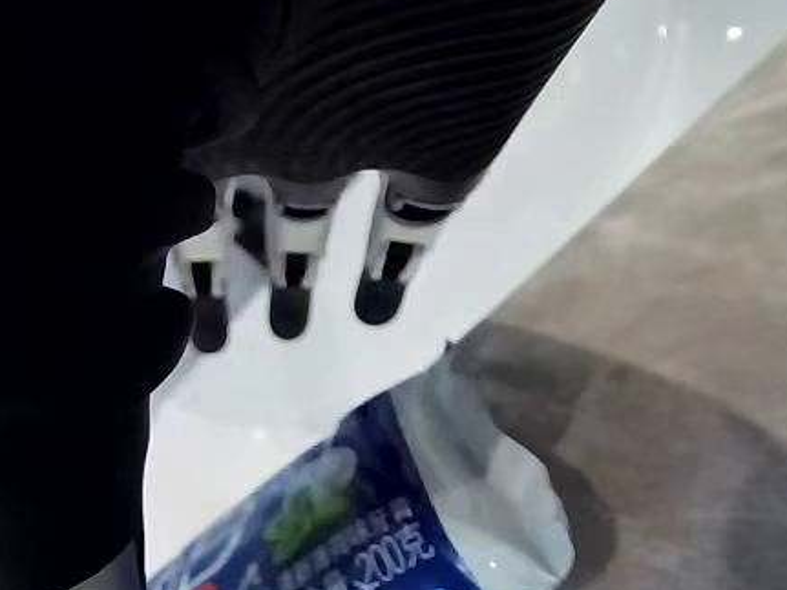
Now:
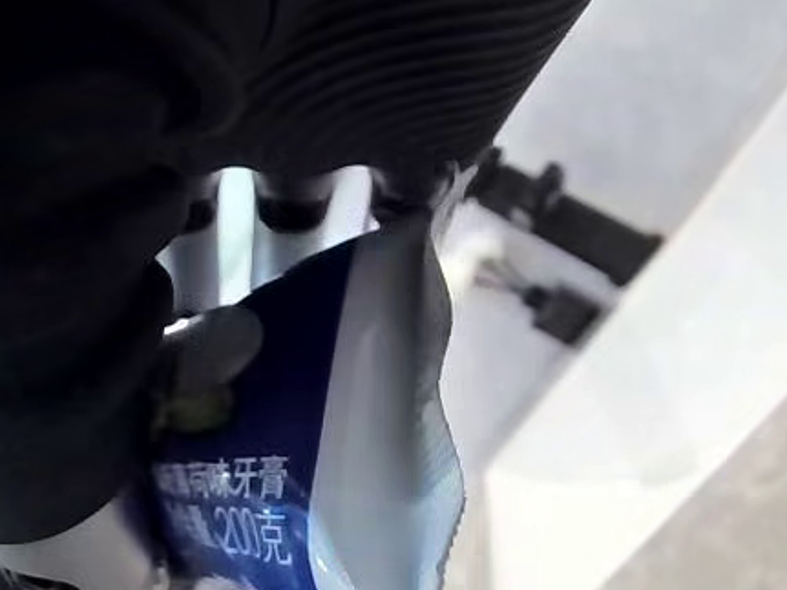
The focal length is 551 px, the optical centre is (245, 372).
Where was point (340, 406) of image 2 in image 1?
moved
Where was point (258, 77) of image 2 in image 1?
on the gripper
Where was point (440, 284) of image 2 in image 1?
moved
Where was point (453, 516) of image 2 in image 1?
moved
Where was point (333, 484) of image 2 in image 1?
moved
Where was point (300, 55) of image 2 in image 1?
on the gripper
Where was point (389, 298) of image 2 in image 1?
moved
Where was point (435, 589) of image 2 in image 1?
moved
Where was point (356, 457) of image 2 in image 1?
moved
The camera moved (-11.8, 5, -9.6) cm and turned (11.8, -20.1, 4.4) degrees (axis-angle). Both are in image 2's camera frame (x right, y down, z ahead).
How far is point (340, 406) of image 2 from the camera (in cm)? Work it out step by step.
Match in image 1: it moved, so can't triangulate
Depth by eye ≈ 7.3 cm
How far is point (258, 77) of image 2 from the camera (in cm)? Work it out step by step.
Match in image 1: it moves with the camera, so can't triangulate
Depth by eye ≈ 6.5 cm
